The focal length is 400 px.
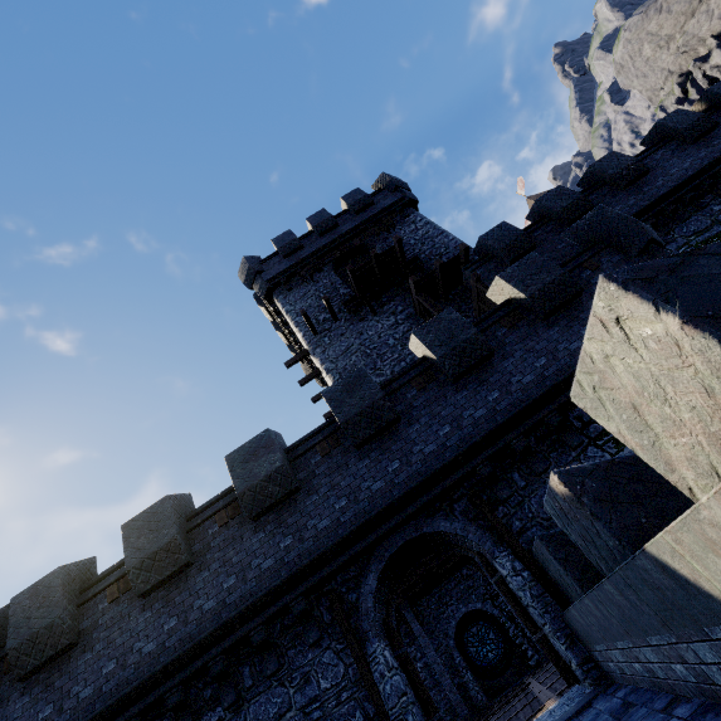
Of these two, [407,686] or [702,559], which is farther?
[407,686]

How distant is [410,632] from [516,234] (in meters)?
19.9

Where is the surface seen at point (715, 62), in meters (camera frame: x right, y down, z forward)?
(61.28, -51.69, 68.55)

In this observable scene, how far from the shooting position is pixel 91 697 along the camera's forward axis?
8.66 metres

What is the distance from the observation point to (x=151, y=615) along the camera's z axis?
30.4 ft

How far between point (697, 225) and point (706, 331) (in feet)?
59.3

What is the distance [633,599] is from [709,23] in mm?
108576

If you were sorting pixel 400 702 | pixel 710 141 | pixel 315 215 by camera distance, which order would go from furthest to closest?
pixel 315 215 → pixel 710 141 → pixel 400 702

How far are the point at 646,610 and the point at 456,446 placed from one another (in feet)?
19.5

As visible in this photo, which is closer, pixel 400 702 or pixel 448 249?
pixel 400 702

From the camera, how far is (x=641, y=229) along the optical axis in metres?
11.0

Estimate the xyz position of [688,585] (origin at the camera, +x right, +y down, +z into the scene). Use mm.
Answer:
(2118, 1445, 2700)

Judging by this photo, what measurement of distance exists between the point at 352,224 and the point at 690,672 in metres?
22.8

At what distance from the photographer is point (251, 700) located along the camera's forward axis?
327 inches

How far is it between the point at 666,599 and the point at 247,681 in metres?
8.54

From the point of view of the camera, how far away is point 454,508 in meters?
9.26

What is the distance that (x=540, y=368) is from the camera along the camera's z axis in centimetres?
1010

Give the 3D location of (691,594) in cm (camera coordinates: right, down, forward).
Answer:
(217, 152, 274)

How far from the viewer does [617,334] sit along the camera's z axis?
2291mm

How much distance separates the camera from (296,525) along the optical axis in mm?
9541

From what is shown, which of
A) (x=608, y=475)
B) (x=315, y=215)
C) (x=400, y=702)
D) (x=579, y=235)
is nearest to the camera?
(x=608, y=475)

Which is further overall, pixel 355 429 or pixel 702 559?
pixel 355 429

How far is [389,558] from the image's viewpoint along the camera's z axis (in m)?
9.03
